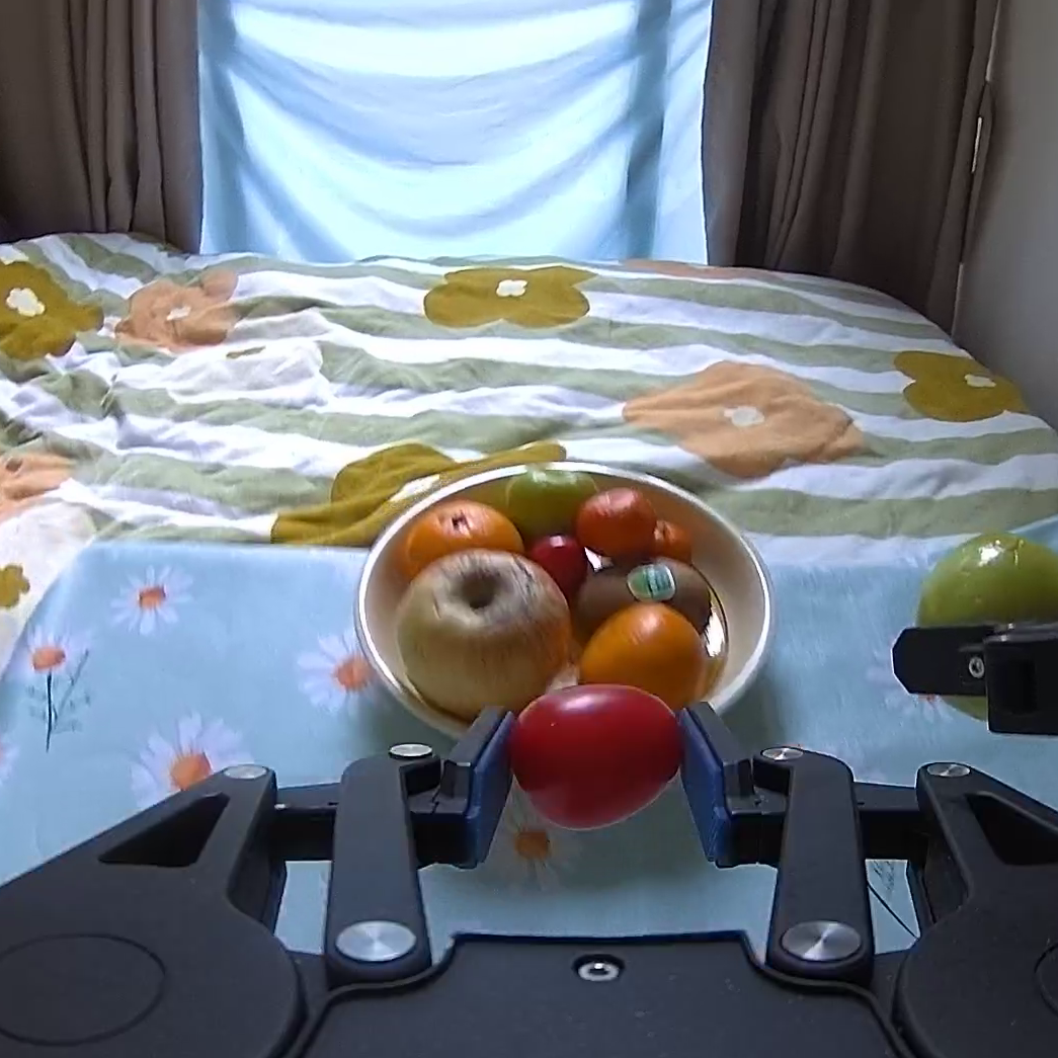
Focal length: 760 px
With view-space z negative in front of the camera, would the green apple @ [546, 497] or the small red tomato @ [590, 753] have a z of smaller magnitude? Answer the green apple or the small red tomato @ [590, 753].
the small red tomato
Discarding the one that sits lower in the picture, which of the small red tomato @ [590, 753] or the little tangerine @ [461, 524] is kept?
the little tangerine
Under the convention that brightness falls off with distance from the lens in a depth image, which object shows up more brightly, the small red tomato @ [590, 753] or the green apple?
the small red tomato
To make the centring error on the white bowl @ [725, 557] worse, should the camera be rotated left or right?
left
If the camera were level and pointing due north, would the white bowl @ [725, 557] be toward the east or west?
east
